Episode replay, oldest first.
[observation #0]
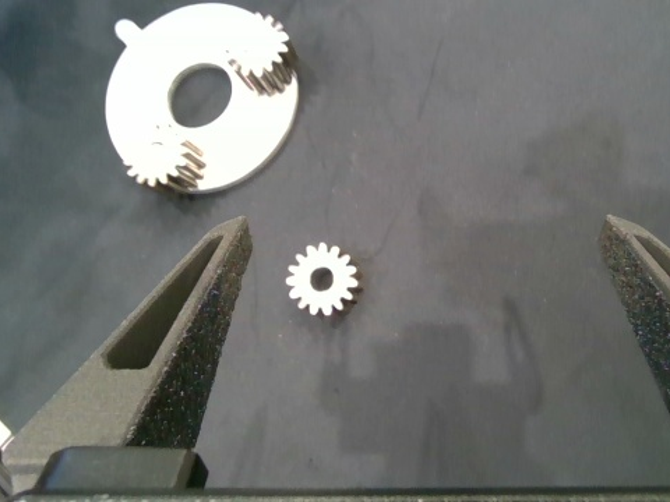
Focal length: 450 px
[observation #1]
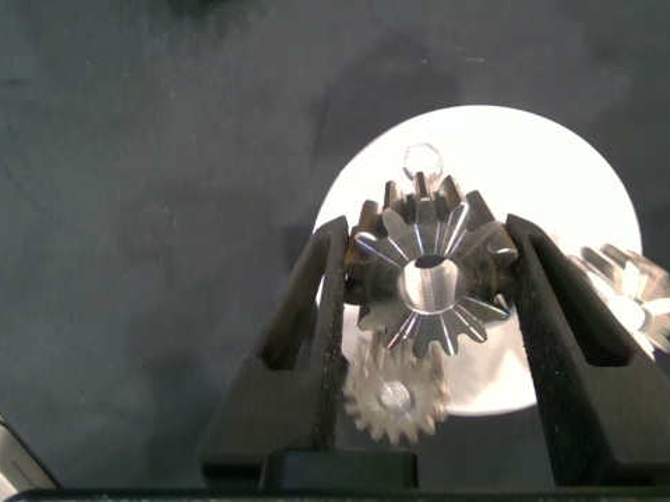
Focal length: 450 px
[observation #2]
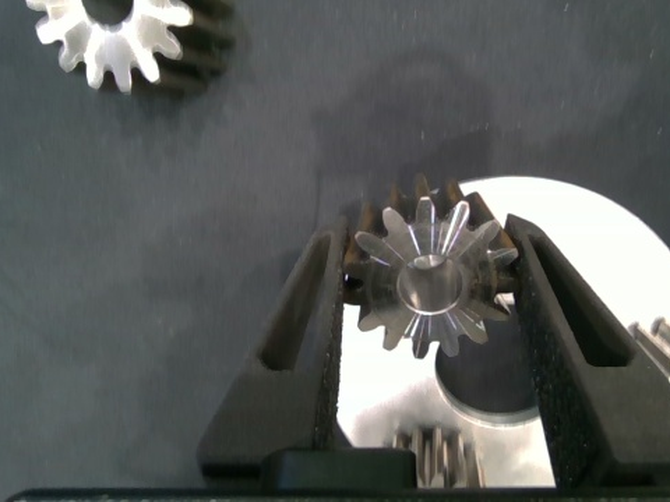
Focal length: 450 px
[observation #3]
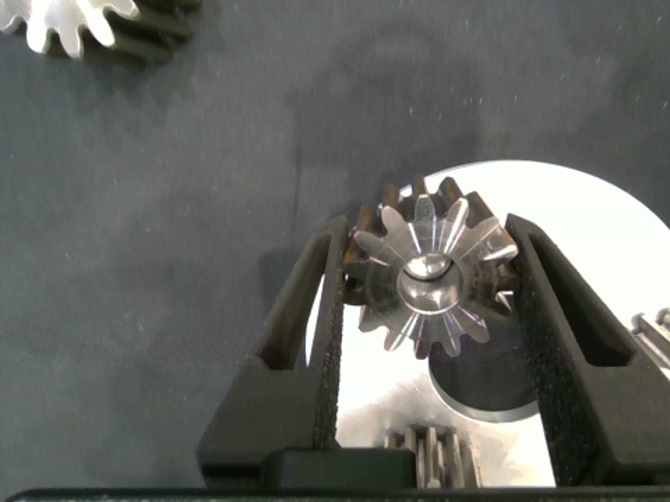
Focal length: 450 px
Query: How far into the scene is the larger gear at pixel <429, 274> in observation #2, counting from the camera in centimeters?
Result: Approximately 10.5 centimeters
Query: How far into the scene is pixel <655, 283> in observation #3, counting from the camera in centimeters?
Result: Approximately 13.6 centimeters
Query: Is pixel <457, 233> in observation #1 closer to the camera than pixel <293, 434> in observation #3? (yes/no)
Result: No
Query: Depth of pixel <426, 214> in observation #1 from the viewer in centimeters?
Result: Approximately 10.1 centimeters
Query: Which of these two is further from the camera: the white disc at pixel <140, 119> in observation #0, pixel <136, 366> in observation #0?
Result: The white disc at pixel <140, 119> in observation #0
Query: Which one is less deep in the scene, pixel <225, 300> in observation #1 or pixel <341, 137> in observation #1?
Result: Pixel <341, 137> in observation #1
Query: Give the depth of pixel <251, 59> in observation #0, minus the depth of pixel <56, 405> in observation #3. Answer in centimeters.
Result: 9.1 centimeters
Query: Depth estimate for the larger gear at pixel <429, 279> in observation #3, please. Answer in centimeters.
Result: Approximately 10.6 centimeters
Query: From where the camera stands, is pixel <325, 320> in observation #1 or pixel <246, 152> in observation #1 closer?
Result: Pixel <325, 320> in observation #1
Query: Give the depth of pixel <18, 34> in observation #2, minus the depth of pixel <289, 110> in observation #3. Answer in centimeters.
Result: 2.7 centimeters
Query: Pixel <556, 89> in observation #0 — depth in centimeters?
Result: Approximately 27.8 centimeters
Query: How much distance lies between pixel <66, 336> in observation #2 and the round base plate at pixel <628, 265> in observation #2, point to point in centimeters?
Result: Approximately 22.5 centimeters
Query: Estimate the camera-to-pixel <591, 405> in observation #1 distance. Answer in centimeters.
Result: Approximately 6.7 centimeters
